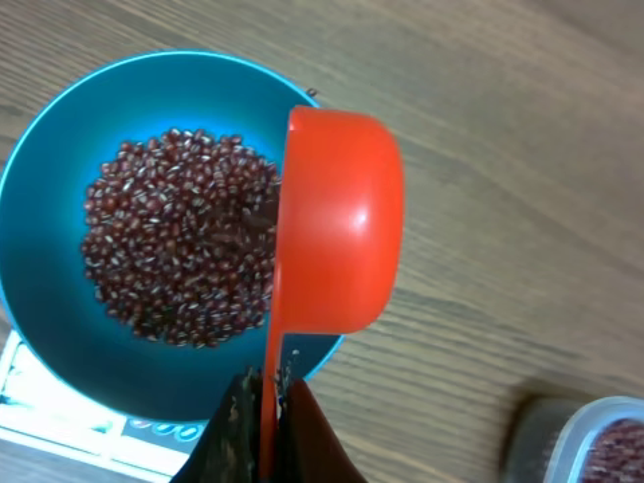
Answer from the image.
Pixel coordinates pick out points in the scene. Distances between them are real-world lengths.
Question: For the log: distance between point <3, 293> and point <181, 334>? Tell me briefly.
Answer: About 92 millimetres, straight-line.

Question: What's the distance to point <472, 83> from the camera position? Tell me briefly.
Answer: 349 millimetres from the camera.

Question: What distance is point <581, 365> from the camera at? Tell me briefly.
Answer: Maybe 366 millimetres.

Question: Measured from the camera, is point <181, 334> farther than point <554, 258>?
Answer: No.

